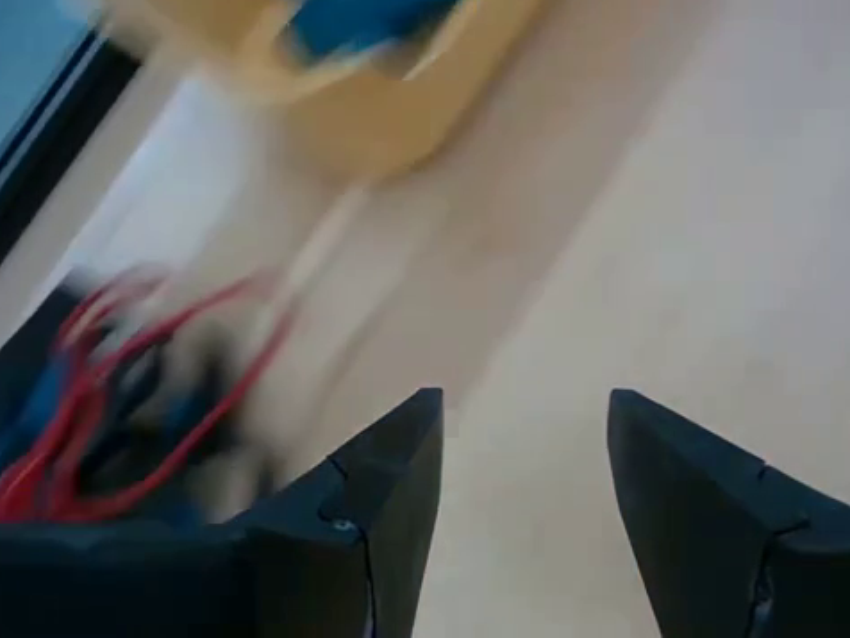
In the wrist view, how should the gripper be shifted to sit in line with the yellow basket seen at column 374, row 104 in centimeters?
I'd say 3.7cm to the left and 5.8cm up.

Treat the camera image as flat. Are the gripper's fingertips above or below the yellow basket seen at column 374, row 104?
In the camera image, the gripper's fingertips are below the yellow basket seen at column 374, row 104.

